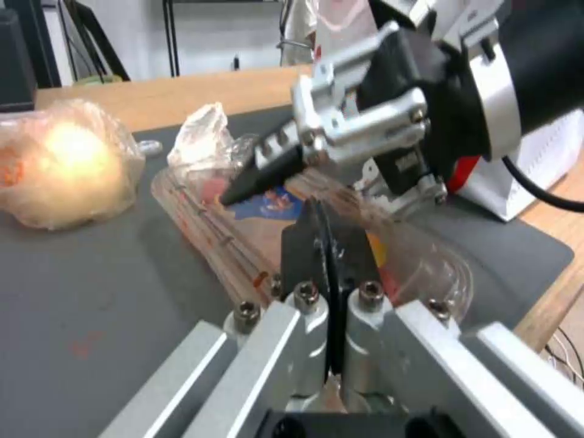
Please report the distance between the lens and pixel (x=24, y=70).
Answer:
By my estimate, pixel (x=24, y=70) is 43.2 cm from the camera.
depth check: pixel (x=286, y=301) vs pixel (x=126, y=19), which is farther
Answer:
Of pixel (x=286, y=301) and pixel (x=126, y=19), the more remote from the camera is pixel (x=126, y=19).
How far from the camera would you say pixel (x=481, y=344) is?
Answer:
From where the picture was taken, pixel (x=481, y=344) is about 7.4 cm away.
